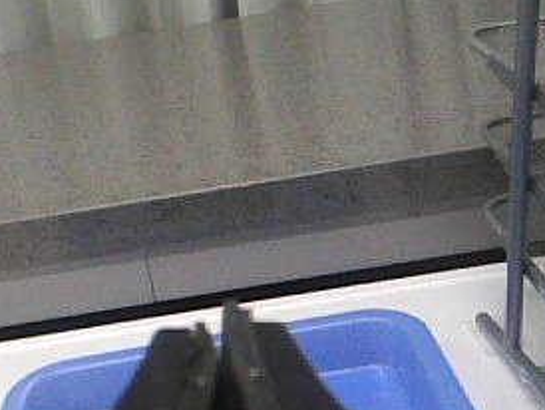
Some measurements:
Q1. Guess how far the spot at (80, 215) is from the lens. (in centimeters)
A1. Close to 69.8 centimeters.

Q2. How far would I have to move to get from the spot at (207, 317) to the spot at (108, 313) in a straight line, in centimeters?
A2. That's roughly 7.9 centimeters.

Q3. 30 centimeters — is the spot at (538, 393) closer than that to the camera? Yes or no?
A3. no

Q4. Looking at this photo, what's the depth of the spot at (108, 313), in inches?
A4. Roughly 29.1 inches from the viewpoint.

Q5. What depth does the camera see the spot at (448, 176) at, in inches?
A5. Roughly 28.1 inches from the viewpoint.

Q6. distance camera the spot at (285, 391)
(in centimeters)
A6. I'd estimate 9.9 centimeters.

